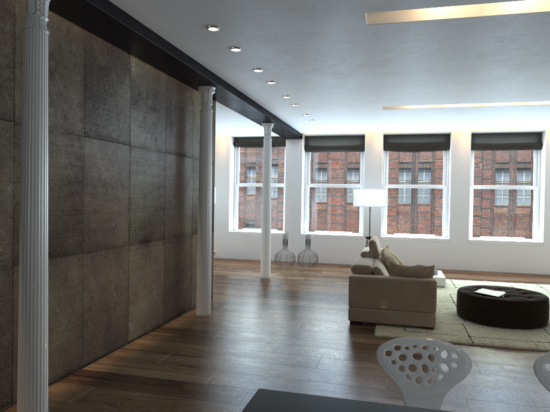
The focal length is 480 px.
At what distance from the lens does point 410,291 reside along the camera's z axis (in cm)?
551

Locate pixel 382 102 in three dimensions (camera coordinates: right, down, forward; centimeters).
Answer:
(164, -159, 728)

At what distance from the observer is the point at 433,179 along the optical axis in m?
10.8

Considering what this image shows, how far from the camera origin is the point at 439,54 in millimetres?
4877

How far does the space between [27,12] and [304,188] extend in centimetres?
864

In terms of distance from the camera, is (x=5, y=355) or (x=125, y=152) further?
(x=125, y=152)

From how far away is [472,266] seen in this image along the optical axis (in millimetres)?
10217

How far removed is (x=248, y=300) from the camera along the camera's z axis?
6943 millimetres

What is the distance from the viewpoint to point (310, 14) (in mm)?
3866

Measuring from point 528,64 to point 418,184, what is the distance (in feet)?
19.0

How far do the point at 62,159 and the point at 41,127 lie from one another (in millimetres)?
674

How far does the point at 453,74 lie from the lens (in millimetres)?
5611

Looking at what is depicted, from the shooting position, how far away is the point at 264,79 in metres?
6.01

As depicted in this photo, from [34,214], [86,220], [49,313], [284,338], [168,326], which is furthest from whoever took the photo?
[168,326]

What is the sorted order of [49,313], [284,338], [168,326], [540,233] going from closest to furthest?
1. [49,313]
2. [284,338]
3. [168,326]
4. [540,233]

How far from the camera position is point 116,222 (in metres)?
4.57

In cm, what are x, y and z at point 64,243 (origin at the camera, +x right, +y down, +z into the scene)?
(-171, 30, 386)

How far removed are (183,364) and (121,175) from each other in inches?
74.3

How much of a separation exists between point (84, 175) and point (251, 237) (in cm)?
752

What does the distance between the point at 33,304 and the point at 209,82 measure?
11.4 feet

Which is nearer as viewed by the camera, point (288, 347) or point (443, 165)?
point (288, 347)

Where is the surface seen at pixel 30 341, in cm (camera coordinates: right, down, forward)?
(-162, 90, 316)

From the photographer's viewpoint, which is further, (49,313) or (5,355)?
(49,313)
